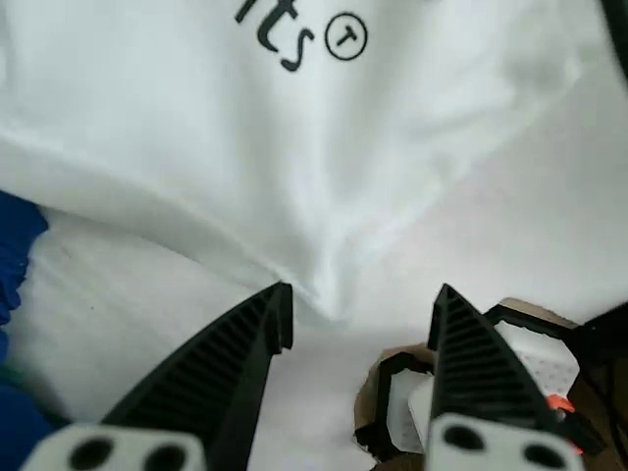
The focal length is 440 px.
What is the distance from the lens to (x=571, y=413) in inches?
9.77

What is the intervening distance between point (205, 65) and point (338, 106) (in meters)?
0.045

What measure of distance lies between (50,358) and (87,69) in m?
0.133

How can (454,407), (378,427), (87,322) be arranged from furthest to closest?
(378,427)
(87,322)
(454,407)

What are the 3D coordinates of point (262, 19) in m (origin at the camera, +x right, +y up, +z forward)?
(-0.015, 0.065, 0.133)

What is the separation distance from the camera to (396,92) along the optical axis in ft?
0.491

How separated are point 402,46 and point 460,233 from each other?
0.084m

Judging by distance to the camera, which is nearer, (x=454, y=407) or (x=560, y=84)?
(x=454, y=407)

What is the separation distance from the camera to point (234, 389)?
92 millimetres

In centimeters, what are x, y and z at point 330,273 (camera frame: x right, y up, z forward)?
(0.7, -1.5, 18.8)

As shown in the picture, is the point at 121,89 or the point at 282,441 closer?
the point at 121,89

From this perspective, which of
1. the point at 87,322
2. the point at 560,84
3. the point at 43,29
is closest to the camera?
the point at 43,29

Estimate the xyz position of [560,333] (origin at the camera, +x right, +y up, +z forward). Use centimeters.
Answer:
(13.3, -5.1, 23.9)

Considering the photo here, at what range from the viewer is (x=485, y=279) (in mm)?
208

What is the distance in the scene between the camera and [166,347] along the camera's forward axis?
0.205 meters

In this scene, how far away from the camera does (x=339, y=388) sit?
241 millimetres

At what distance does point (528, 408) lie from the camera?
0.266ft

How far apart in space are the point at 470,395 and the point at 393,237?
0.106 metres

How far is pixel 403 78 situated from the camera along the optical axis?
0.483 ft

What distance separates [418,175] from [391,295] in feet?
0.206

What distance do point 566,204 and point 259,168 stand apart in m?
0.131

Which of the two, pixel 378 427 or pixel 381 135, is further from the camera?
pixel 378 427

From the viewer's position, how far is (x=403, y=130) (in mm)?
158
